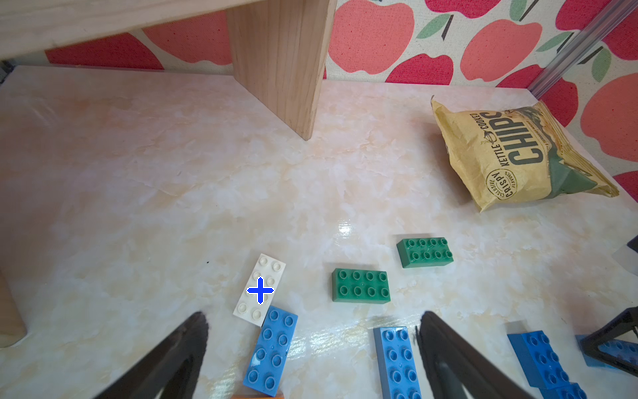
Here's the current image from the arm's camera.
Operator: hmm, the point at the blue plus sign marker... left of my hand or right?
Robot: left
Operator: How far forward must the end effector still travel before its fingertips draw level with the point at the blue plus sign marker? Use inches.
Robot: 4.2
